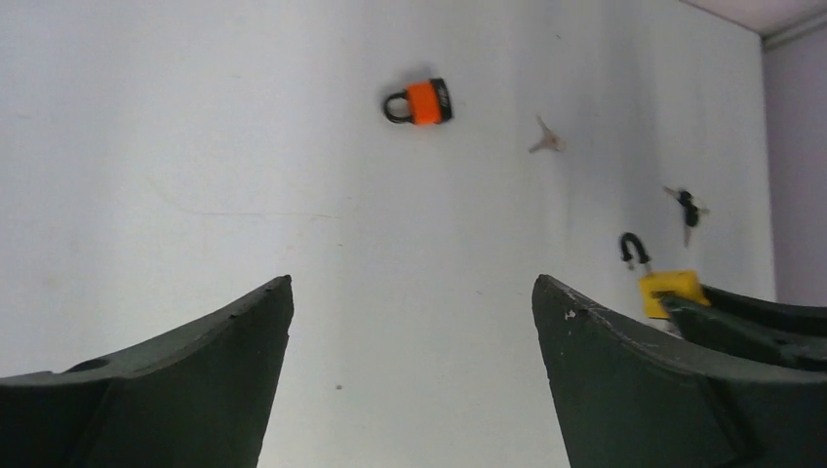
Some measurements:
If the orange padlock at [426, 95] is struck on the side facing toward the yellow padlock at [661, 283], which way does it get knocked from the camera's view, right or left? left
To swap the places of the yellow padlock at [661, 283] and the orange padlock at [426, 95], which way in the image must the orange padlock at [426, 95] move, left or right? right
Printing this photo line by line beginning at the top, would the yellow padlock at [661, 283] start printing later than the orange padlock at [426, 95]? yes
